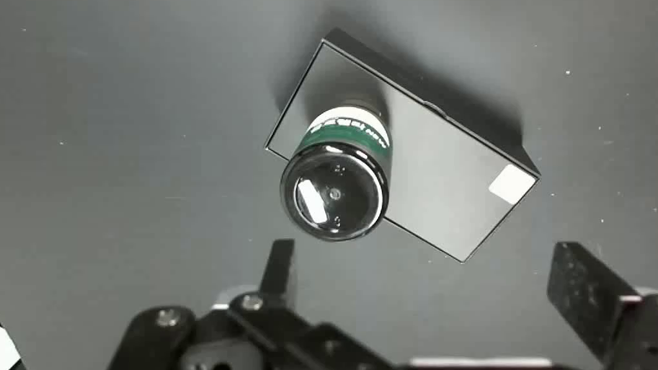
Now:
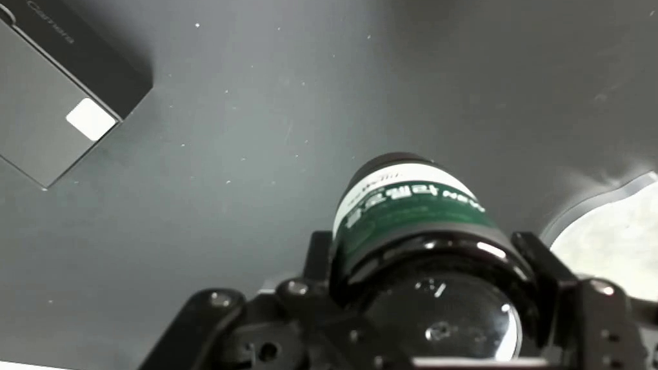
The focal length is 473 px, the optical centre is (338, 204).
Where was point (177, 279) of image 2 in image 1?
[545, 337]
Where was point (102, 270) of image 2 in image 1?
[468, 340]
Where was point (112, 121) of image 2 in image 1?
[532, 180]
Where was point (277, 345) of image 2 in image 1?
on the gripper
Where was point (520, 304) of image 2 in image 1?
moved
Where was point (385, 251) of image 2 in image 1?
moved
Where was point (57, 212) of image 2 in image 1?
[427, 289]
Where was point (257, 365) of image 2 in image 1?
on the gripper
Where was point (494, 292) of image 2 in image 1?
moved
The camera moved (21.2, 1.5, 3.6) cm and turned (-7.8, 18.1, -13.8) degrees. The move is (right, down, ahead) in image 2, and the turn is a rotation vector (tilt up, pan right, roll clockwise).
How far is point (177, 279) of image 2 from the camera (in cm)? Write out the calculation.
Match in image 1: (545, 337)
Lens distortion: small
Without the rotation = (545, 337) rotated by (7.8, -18.1, 13.8) degrees = (356, 287)
Parallax in x = 356 - 177 = 179 px
Pixels from centre = 356 - 338 = 18 px
Depth = (focal length × move right - pixels from centre × move ahead) / parallax = (473 × 21.2 - 18 × 3.6) / 179 = (10027.6 - 64.8) / 179 = 9962.8 / 179 = 55.7 cm
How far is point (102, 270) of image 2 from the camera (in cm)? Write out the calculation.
Match in image 1: (468, 340)
Lens distortion: small
Without the rotation = (468, 340) rotated by (7.8, -18.1, 13.8) degrees = (289, 278)
Parallax in x = 289 - 102 = 187 px
Pixels from centre = 289 - 338 = -49 px
Depth = (focal length × move right - pixels from centre × move ahead) / parallax = (473 × 21.2 - (-49) × 3.6) / 187 = (10027.6 - (-176.4)) / 187 = 10204 / 187 = 54.6 cm
